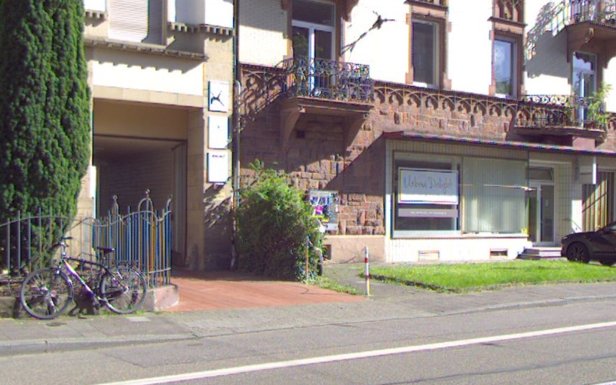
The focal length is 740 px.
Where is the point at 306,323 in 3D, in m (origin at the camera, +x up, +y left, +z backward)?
(-1.79, 0.02, -10.46)

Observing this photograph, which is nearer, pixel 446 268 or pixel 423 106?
pixel 446 268

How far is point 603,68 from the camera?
27162 mm

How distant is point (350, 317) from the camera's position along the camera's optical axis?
11.3 meters

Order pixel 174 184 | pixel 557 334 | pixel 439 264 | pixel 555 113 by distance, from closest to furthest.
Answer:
1. pixel 557 334
2. pixel 439 264
3. pixel 174 184
4. pixel 555 113

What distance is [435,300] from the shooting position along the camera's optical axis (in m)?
13.2

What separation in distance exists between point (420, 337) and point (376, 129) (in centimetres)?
1281

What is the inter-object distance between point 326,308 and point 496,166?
13.7 meters

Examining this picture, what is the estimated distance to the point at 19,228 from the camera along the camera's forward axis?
1084 cm

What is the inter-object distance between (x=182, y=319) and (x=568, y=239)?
15536 mm

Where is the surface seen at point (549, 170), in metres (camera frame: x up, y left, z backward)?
(0.74, -8.59, -26.49)

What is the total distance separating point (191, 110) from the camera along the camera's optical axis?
728 inches

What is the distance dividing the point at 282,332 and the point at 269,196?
774 centimetres

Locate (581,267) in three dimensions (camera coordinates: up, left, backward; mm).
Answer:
(-1744, -6602, -17913)

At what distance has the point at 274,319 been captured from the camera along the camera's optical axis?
10826mm

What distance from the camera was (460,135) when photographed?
21979 mm

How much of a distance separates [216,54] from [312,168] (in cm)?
398

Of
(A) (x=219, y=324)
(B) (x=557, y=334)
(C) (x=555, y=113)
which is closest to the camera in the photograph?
(B) (x=557, y=334)

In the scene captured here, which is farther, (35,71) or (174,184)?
(174,184)

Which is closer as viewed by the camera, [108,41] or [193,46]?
[108,41]

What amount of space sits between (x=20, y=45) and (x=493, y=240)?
55.9 ft

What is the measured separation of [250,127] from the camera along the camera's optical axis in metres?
19.2

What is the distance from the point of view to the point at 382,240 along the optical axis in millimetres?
21494
